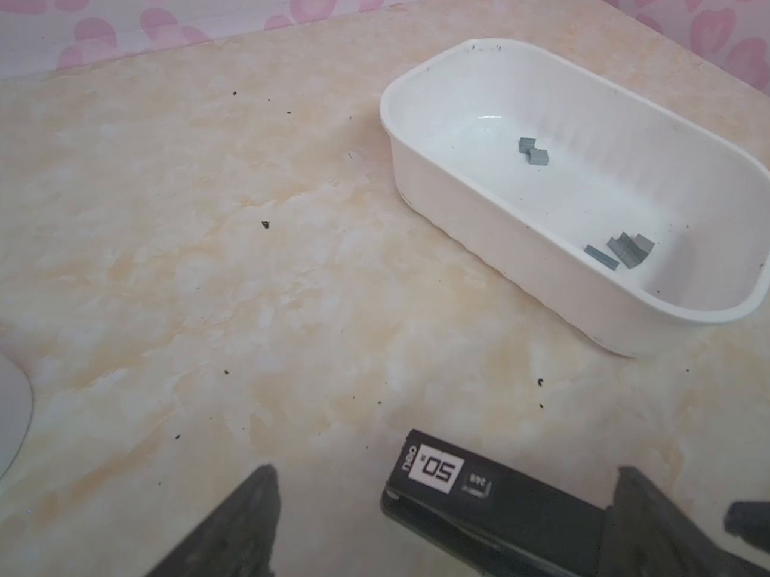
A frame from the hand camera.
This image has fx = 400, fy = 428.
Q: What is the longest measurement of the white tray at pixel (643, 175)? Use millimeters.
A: 237mm.
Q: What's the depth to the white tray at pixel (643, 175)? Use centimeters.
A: 31cm.
